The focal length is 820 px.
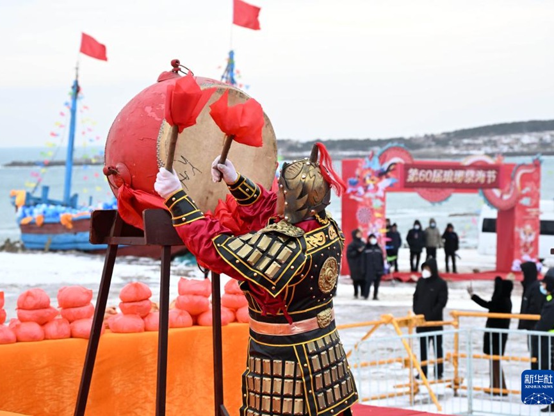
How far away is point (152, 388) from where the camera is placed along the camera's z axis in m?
5.30

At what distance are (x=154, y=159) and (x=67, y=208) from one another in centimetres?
2553

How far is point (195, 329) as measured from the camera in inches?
215

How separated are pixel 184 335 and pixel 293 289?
78.0 inches

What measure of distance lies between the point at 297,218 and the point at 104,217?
1.27 m

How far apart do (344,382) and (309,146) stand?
62.5 meters

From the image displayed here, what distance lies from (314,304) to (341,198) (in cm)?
1615

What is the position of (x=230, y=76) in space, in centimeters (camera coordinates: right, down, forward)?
(-140, -399, 2485)

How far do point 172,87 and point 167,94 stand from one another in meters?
0.04

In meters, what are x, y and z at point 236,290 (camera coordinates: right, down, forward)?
(-0.29, 0.58, 5.73)

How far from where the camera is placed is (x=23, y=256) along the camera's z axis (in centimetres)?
2820

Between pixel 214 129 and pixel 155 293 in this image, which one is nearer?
pixel 214 129

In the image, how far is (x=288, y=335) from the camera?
368 cm

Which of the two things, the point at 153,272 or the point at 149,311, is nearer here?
the point at 149,311

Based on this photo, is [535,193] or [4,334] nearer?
[4,334]

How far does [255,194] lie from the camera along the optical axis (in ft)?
13.5

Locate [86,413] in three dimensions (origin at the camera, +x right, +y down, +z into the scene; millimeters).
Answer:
(-1185, 1276, 5089)

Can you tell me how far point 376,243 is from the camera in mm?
15198

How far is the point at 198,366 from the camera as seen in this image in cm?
551

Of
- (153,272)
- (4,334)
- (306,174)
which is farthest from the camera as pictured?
(153,272)

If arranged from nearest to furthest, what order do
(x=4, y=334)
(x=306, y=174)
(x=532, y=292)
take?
(x=306, y=174)
(x=4, y=334)
(x=532, y=292)

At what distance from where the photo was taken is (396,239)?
61.1 feet

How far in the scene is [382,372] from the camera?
363 inches
